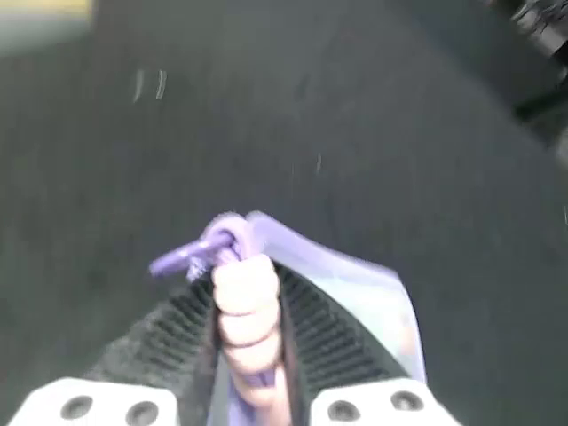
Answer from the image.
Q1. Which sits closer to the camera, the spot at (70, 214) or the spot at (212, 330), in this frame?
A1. the spot at (212, 330)

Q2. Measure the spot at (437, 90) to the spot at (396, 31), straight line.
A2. 6.6 cm

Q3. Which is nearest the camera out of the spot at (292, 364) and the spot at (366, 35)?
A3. the spot at (292, 364)

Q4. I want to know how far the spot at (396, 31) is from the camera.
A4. 36.3 cm

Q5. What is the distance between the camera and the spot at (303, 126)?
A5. 32.5 cm

